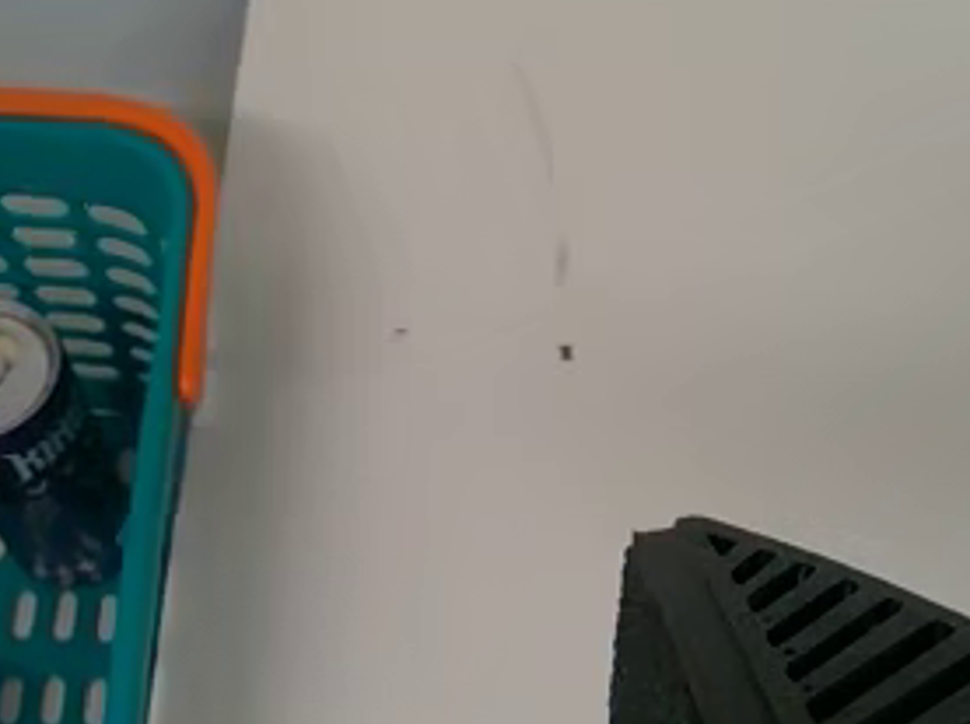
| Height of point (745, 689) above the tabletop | 33cm |
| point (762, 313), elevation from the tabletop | 0cm |
